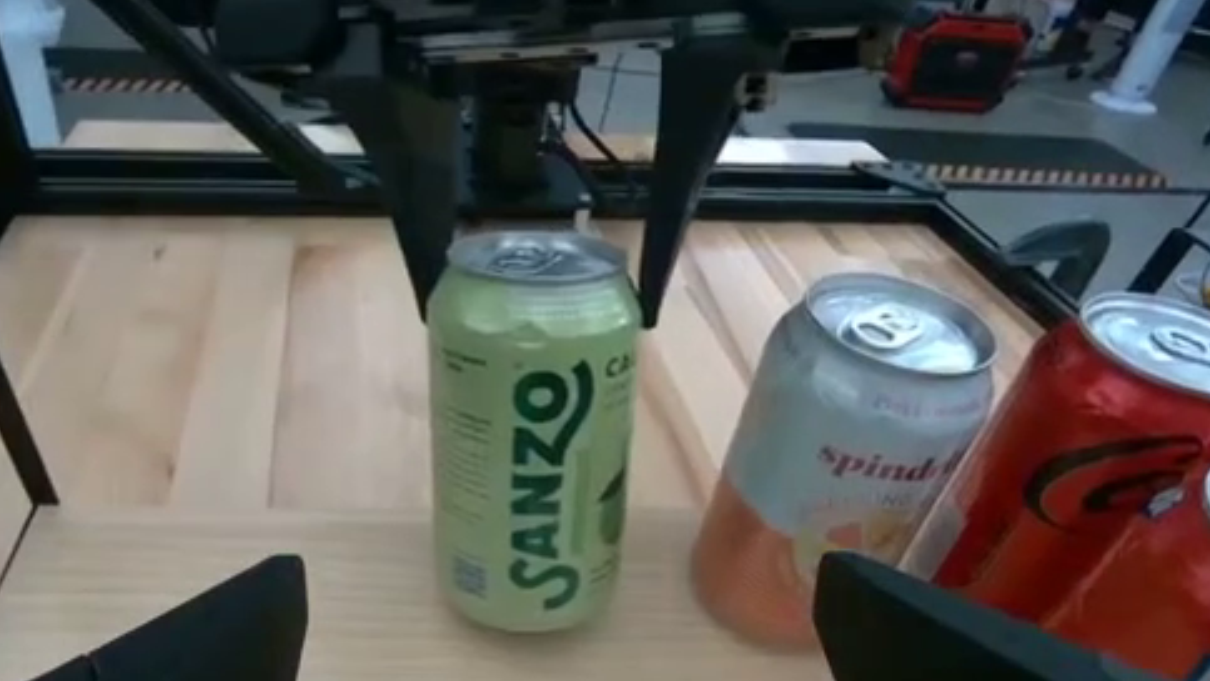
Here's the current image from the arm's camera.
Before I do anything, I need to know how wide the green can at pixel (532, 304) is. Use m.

around 0.061 m

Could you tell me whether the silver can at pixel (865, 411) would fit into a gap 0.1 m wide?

yes

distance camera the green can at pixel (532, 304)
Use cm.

around 22.9 cm

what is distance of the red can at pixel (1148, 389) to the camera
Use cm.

around 22.4 cm

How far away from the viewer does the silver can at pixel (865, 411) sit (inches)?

around 9.1 in

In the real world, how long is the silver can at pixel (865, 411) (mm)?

around 136 mm

